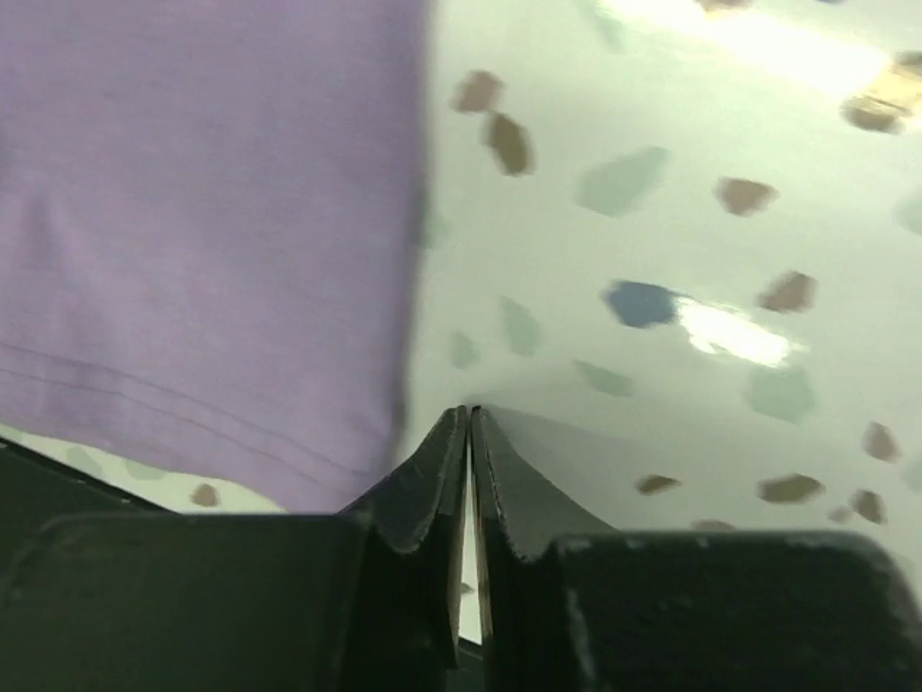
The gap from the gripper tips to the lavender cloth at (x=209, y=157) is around 9 centimeters.
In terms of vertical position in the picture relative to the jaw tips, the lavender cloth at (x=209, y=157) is further up.
